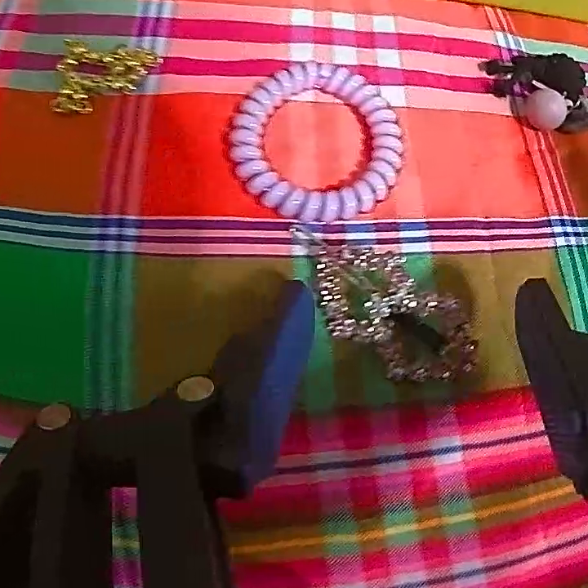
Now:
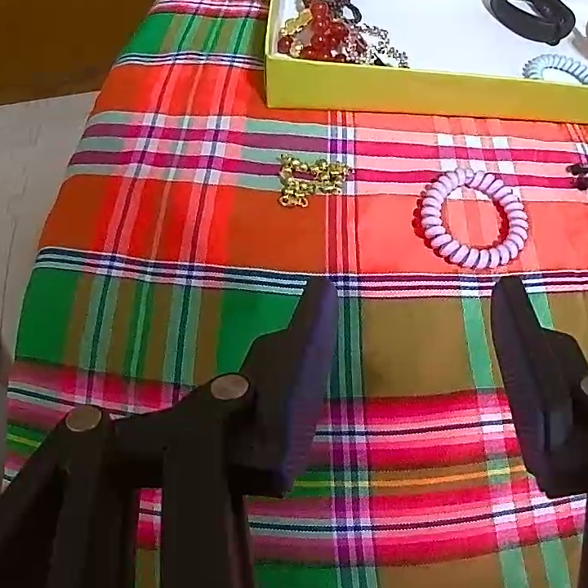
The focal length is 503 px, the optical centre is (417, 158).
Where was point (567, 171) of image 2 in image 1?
[480, 68]
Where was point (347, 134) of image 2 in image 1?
[164, 9]
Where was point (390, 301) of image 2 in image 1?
[179, 261]
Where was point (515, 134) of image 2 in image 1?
[408, 14]
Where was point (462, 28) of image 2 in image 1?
out of view
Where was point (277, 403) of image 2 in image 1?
on the gripper
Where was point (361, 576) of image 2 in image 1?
out of view
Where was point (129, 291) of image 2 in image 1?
out of view
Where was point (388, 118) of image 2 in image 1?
out of view
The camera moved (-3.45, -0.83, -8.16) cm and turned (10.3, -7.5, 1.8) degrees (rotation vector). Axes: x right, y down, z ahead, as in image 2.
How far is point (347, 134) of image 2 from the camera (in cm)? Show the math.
Match in image 1: (164, 9)
Lens distortion: too large to triangulate
Estimated depth ≈ 25.9 cm
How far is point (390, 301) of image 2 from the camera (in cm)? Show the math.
Match in image 1: (179, 261)
Lens distortion: too large to triangulate
Estimated depth ≈ 20.3 cm
